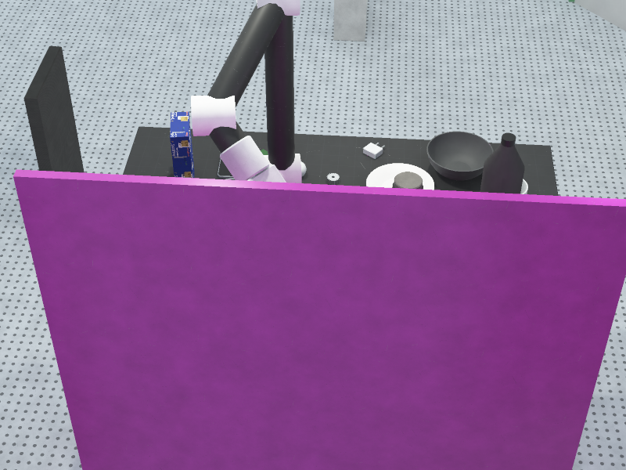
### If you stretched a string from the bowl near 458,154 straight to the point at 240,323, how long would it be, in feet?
About 2.9 feet.

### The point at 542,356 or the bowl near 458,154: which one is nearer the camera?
The point at 542,356.

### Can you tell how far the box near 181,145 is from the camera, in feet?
About 8.1 feet.

